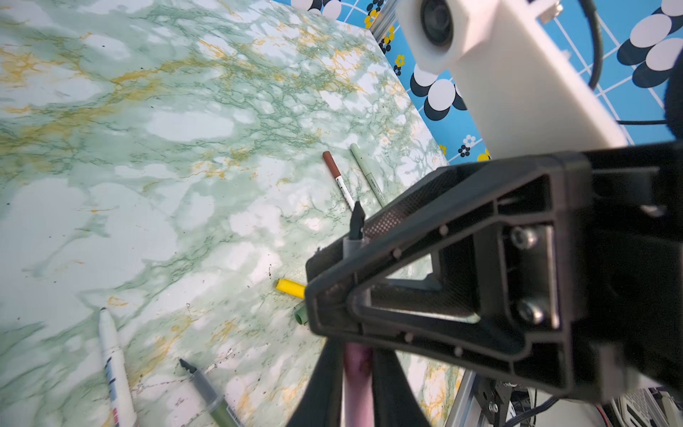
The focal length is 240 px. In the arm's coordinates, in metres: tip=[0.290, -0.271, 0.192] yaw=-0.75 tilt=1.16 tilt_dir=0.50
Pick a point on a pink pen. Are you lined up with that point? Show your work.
Pink pen: pixel (358, 384)
Spot straight below the gripper: (354, 336)
Offset right in the picture: about -0.003 m
Offset up in the picture: about -0.015 m
Picture right, in the arm's axes = (cos(yaw), sin(yaw)) = (cos(-0.75), sin(-0.75)) = (0.732, -0.682)
Picture up, in the arm's axes = (-sin(yaw), cos(yaw)) = (0.682, 0.732)
Move = offset right * picture right + offset up * picture up = -0.003 * (0.732, -0.682) + (-0.015) * (0.682, 0.732) = (-0.012, -0.009) m
New position = tip + move = (0.290, -0.271) + (-0.012, -0.009) = (0.278, -0.280) m
Distance to move = sqrt((-0.012)^2 + (-0.009)^2) = 0.015 m
Lined up (within 0.02 m)? 0.015 < 0.02, so yes
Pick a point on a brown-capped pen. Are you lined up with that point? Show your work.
Brown-capped pen: pixel (338, 180)
Spot straight below the gripper: (354, 336)
Offset right in the picture: about 0.088 m (measured in the arm's xy plane; from this camera angle, the point appears left of the landing spot)
Offset up in the picture: about 0.212 m
Picture right, in the arm's axes = (cos(yaw), sin(yaw)) = (cos(-0.75), sin(-0.75)) = (0.732, -0.682)
Picture up, in the arm's axes = (-sin(yaw), cos(yaw)) = (0.682, 0.732)
Move = offset right * picture right + offset up * picture up = 0.088 * (0.732, -0.682) + 0.212 * (0.682, 0.732) = (0.209, 0.095) m
New position = tip + move = (0.290, -0.271) + (0.209, 0.095) = (0.499, -0.176) m
Distance to move = sqrt(0.209^2 + 0.095^2) = 0.230 m
Lined up (within 0.02 m)? 0.230 >= 0.02, so no
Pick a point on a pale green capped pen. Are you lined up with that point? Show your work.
Pale green capped pen: pixel (365, 173)
Spot straight below the gripper: (354, 336)
Offset right in the picture: about 0.142 m
Offset up in the picture: about 0.250 m
Picture right, in the arm's axes = (cos(yaw), sin(yaw)) = (cos(-0.75), sin(-0.75)) = (0.732, -0.682)
Picture up, in the arm's axes = (-sin(yaw), cos(yaw)) = (0.682, 0.732)
Move = offset right * picture right + offset up * picture up = 0.142 * (0.732, -0.682) + 0.250 * (0.682, 0.732) = (0.274, 0.086) m
New position = tip + move = (0.290, -0.271) + (0.274, 0.086) = (0.564, -0.185) m
Distance to move = sqrt(0.274^2 + 0.086^2) = 0.287 m
Lined up (within 0.02 m)? 0.287 >= 0.02, so no
